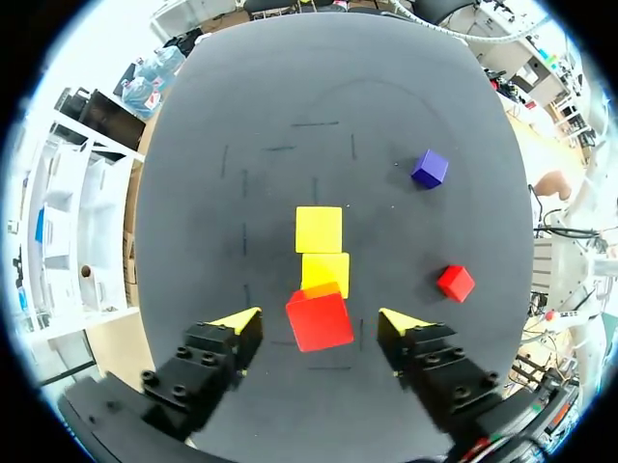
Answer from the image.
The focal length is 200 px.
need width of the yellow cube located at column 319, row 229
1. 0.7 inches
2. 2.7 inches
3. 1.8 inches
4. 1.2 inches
4
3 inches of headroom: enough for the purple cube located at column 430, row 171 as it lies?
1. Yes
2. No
1
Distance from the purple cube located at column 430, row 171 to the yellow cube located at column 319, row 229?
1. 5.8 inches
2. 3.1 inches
1
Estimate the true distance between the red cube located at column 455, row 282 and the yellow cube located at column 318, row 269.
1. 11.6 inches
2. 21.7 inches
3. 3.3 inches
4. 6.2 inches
4
